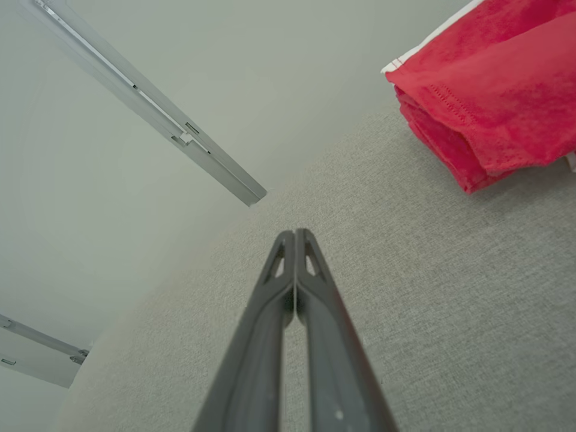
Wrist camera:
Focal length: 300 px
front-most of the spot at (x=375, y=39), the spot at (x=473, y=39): the spot at (x=473, y=39)
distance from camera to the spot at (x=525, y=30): 19.3 cm
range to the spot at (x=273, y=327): 7.0 cm
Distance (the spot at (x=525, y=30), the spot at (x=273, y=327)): 25.5 cm
